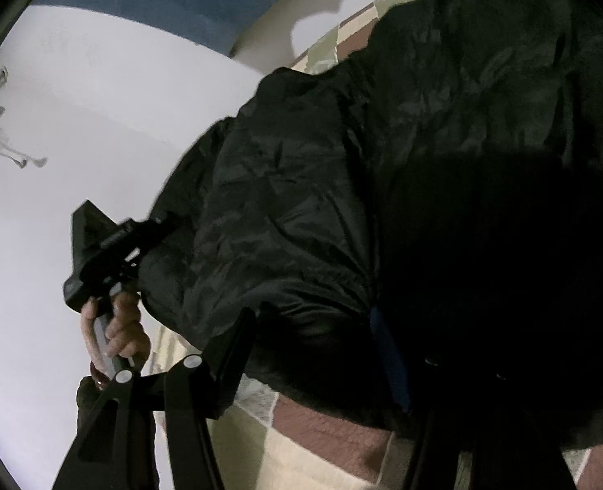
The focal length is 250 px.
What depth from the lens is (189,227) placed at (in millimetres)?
257

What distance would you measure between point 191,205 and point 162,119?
35.30 inches

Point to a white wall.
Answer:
[86, 118]

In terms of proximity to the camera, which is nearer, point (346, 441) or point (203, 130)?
point (346, 441)

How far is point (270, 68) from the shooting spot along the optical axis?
64.6 centimetres

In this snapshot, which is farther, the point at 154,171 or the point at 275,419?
the point at 154,171

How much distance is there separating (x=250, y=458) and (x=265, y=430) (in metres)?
0.047

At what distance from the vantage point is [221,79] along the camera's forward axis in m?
0.690

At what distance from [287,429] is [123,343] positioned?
19.6 centimetres

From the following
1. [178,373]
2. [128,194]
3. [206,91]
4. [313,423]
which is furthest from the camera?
[128,194]

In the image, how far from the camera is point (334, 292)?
133 mm

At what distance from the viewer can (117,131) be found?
2.757ft

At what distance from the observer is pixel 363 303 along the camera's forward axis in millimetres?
128

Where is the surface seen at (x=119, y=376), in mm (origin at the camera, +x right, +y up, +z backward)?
(-69, -48, -66)

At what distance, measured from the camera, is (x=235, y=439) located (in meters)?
0.213

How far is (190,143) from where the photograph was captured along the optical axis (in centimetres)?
99.1

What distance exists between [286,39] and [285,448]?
85.3cm

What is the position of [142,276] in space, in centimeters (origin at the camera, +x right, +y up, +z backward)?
(-17.1, -3.3, -22.9)
